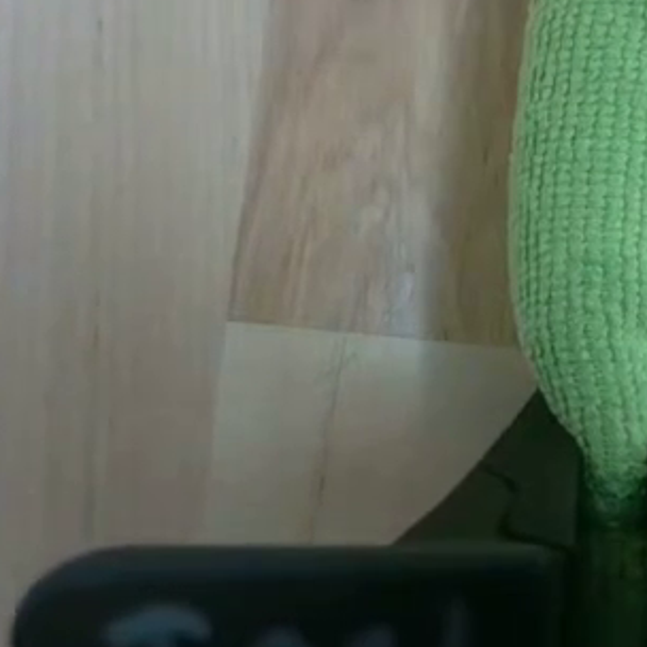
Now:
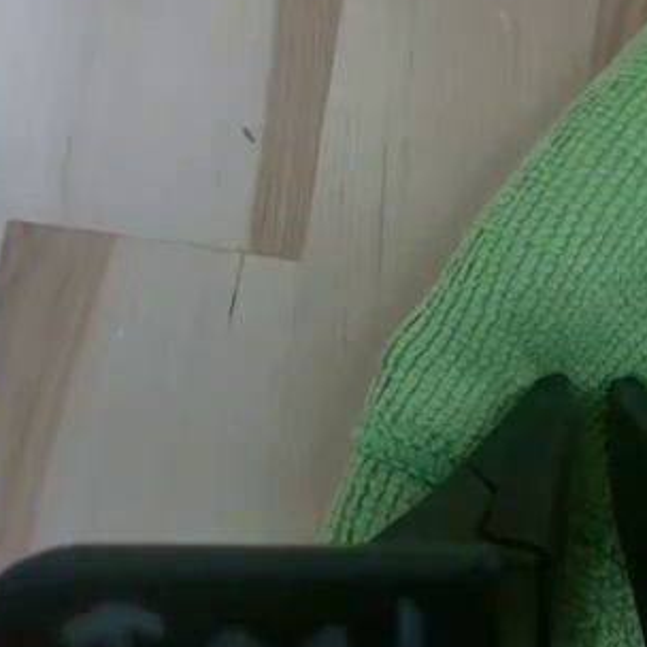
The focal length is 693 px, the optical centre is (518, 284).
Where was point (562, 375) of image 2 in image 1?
moved
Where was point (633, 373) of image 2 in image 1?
moved
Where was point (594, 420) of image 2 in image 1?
moved
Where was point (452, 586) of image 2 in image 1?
on the gripper
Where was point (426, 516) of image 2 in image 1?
on the gripper
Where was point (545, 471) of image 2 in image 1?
on the gripper
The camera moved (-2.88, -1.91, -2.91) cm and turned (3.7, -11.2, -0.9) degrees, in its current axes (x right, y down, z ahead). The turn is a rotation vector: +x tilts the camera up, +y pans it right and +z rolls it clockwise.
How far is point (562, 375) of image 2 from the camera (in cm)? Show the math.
Same point in image 1: it moved, so can't triangulate
Depth ≈ 10.3 cm
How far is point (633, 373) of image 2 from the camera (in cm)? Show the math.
Same point in image 1: it moved, so can't triangulate
Depth ≈ 10.9 cm
